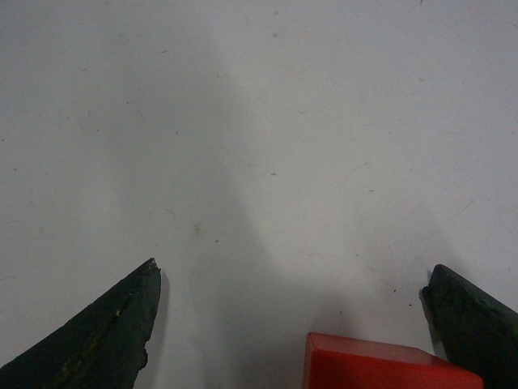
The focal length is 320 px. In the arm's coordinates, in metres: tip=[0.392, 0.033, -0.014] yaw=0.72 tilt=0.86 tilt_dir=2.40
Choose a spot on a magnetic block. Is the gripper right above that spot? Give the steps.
Magnetic block: pixel (388, 365)
Spot straight below the gripper: (294, 276)
Offset right in the image ≈ 0.021 m
Offset up in the image ≈ -0.021 m
Image right, in the arm's axes = (cos(yaw), sin(yaw)) = (cos(0.72), sin(0.72)) = (0.752, 0.659)
Image up, in the arm's axes = (-sin(yaw), cos(yaw)) = (-0.659, 0.752)
Move = offset right · image right + offset up · image up = 0.021 · (0.752, 0.659) + (-0.021) · (-0.659, 0.752) = (0.030, -0.002) m
Target = tip + move = (0.392, 0.033) + (0.030, -0.002) = (0.422, 0.031) m
Length of the move = √(0.030² + (-0.002)²) = 0.030 m
Lined up (within 0.02 m)? 0.030 ≥ 0.02, so no
